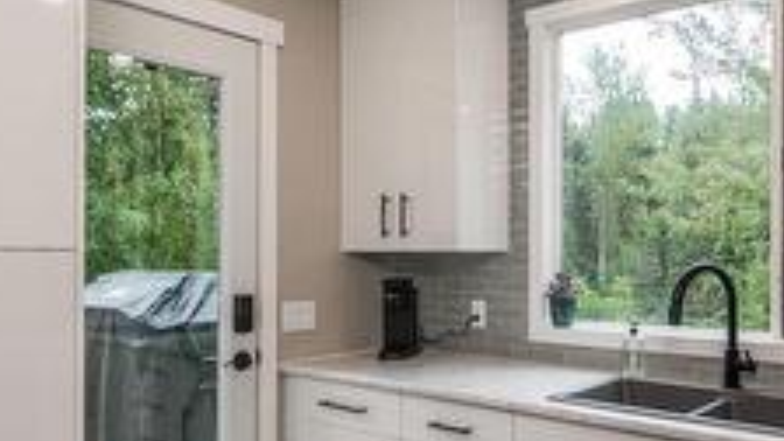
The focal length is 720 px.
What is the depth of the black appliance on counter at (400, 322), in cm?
314.2
